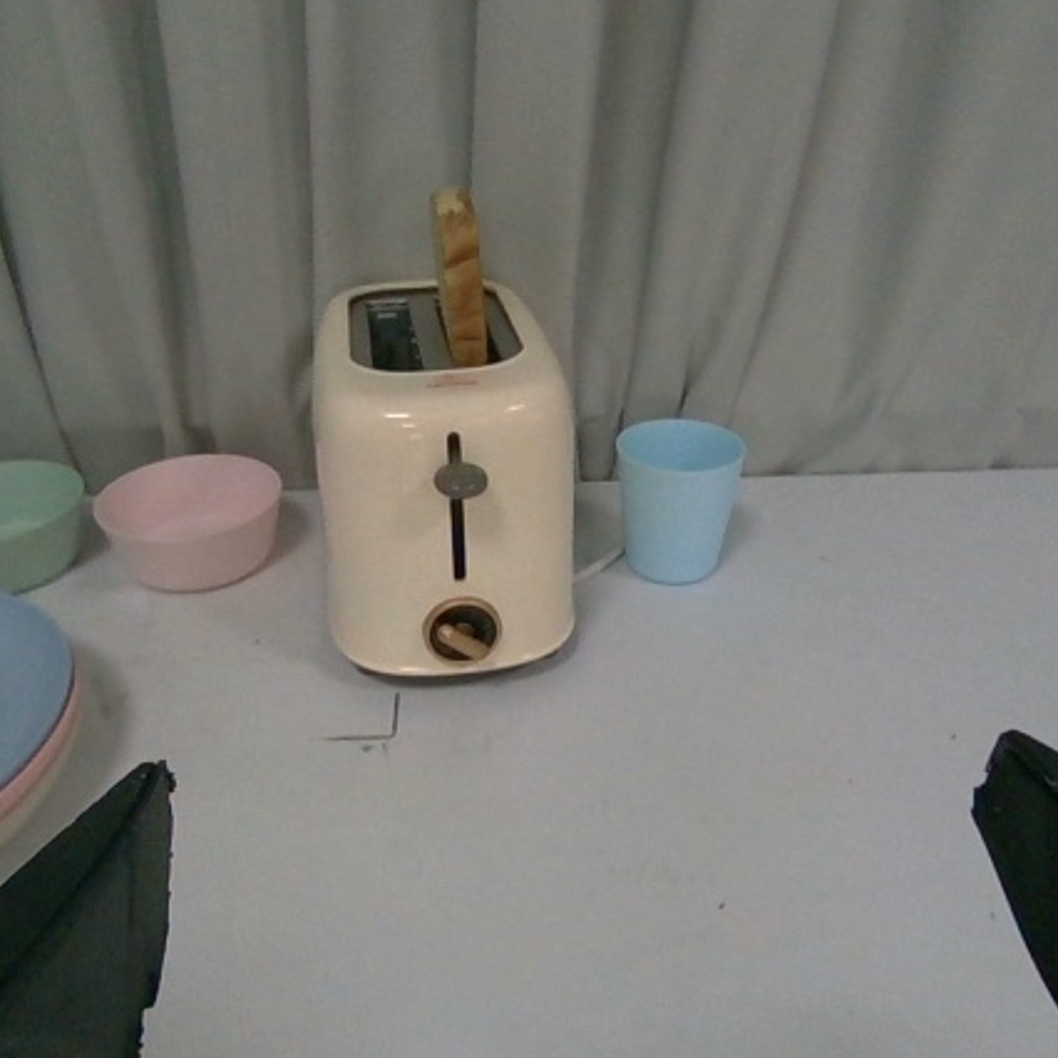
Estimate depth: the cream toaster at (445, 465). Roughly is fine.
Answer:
Approx. 45 cm.
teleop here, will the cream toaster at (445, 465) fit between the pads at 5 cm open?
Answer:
No.
